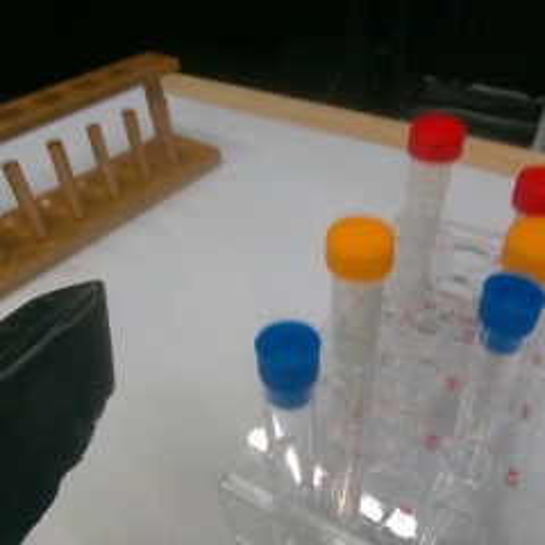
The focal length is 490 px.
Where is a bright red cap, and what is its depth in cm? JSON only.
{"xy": [439, 130], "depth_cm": 18.7}
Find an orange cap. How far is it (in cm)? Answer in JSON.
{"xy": [362, 237], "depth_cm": 14.6}
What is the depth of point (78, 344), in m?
0.075
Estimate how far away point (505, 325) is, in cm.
13.1
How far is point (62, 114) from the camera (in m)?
0.331
